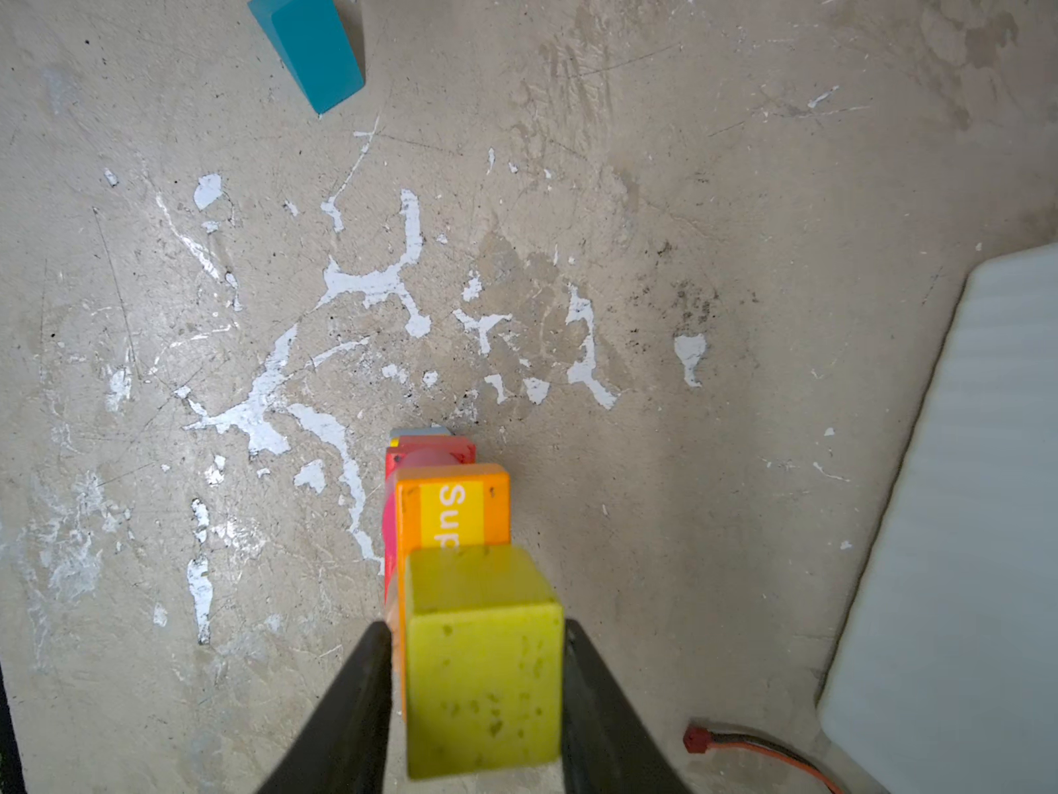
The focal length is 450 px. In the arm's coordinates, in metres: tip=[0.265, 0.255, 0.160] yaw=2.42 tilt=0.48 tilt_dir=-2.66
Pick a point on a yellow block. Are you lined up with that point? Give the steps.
Yellow block: pixel (483, 607)
Going straight down, the gripper lands at: (466, 648)
Offset right in the picture ≈ 0.001 m
Offset up in the picture ≈ 0.016 m
Picture right, in the arm's axes = (cos(yaw), sin(yaw)) = (cos(2.42), sin(2.42)) = (-0.751, 0.661)
Picture up, in the arm's axes = (-sin(yaw), cos(yaw)) = (-0.661, -0.751)
Move = offset right * picture right + offset up * picture up = 0.001 * (-0.751, 0.661) + 0.016 * (-0.661, -0.751) = (-0.011, -0.011) m
Goal = tip + move = (0.265, 0.255) + (-0.011, -0.011) = (0.254, 0.244) m
Distance to move = sqrt((-0.011)^2 + (-0.011)^2) = 0.016 m
Lined up (within 0.02 m)? 0.016 < 0.02, so yes
